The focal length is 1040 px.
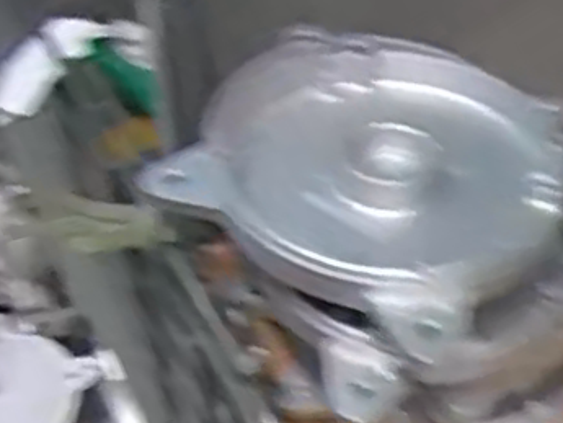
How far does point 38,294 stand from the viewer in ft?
3.894

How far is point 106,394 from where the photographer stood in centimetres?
101.3

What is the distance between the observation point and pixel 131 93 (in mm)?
646

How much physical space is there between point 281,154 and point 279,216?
0.107 ft

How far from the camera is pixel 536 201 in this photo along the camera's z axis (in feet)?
1.401

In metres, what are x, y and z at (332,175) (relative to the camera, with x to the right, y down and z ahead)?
(0.020, -0.014, 0.428)

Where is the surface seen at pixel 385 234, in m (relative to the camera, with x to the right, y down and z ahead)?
(0.042, 0.009, 0.426)

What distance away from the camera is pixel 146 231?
0.497 m

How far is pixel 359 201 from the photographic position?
426 mm

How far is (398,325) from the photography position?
37.6cm

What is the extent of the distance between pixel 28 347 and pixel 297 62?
61.9 cm

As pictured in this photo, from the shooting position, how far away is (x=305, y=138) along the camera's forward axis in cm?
45.3

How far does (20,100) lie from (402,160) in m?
0.271

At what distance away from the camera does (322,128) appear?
0.453 metres

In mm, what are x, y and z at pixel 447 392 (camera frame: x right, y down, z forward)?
(68, 74, 428)

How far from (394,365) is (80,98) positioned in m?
0.316
